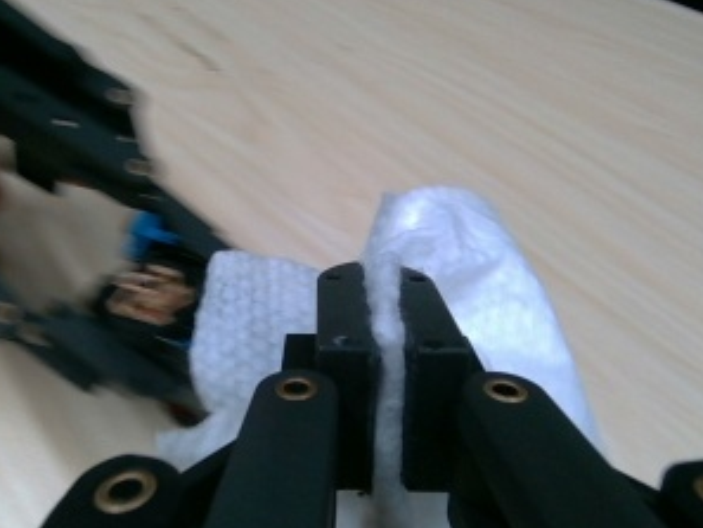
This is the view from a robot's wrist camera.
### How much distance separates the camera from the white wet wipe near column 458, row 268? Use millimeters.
Looks like 104 mm.

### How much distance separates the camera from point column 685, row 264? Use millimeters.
Looks like 232 mm.

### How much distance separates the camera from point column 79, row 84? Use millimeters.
Looks like 140 mm.

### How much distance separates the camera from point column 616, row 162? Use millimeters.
Looks like 276 mm.

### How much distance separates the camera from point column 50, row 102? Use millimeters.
Looks like 133 mm.

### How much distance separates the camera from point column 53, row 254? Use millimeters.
Looks like 205 mm.

